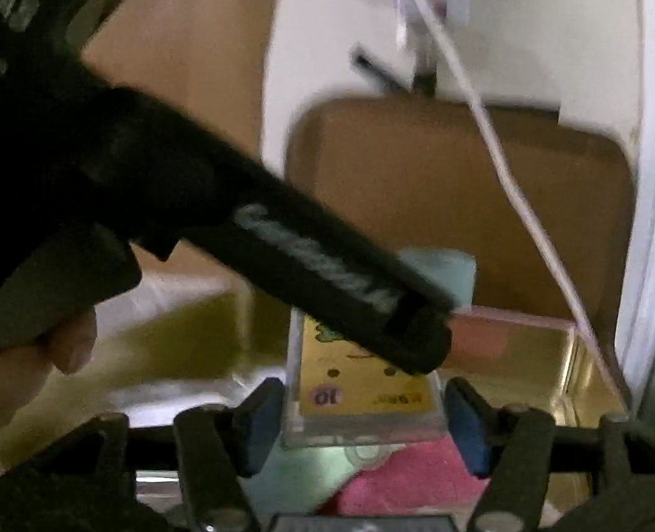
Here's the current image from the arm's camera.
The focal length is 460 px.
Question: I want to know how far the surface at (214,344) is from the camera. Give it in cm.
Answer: Roughly 35.9 centimetres.

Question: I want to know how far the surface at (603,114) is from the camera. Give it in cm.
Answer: Roughly 37.8 centimetres.

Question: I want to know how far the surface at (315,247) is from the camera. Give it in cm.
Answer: Roughly 7.7 centimetres.

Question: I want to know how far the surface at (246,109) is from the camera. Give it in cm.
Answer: Roughly 44.0 centimetres.

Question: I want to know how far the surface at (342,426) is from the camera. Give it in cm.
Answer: Roughly 12.3 centimetres.

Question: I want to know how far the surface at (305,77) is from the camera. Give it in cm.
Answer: Roughly 42.4 centimetres.

